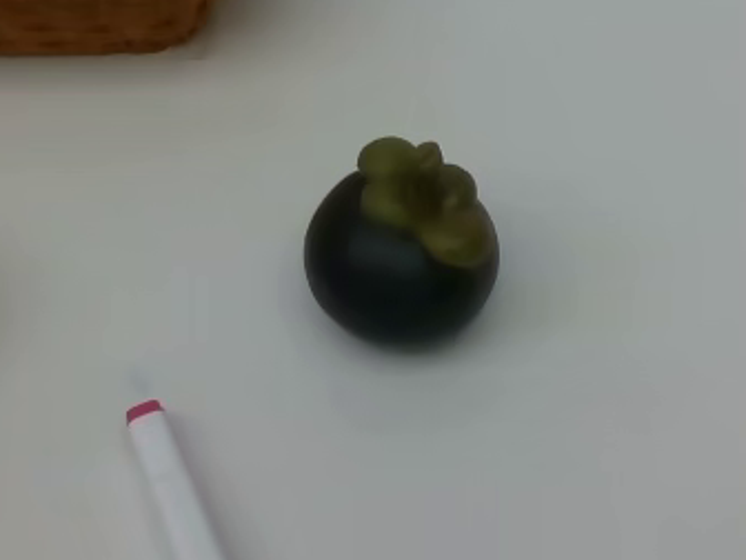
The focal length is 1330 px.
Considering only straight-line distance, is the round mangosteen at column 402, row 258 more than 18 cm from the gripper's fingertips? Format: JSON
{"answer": true}
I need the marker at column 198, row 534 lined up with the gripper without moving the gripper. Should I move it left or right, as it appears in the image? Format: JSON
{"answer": "right"}
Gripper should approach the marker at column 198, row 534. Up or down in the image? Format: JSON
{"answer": "down"}
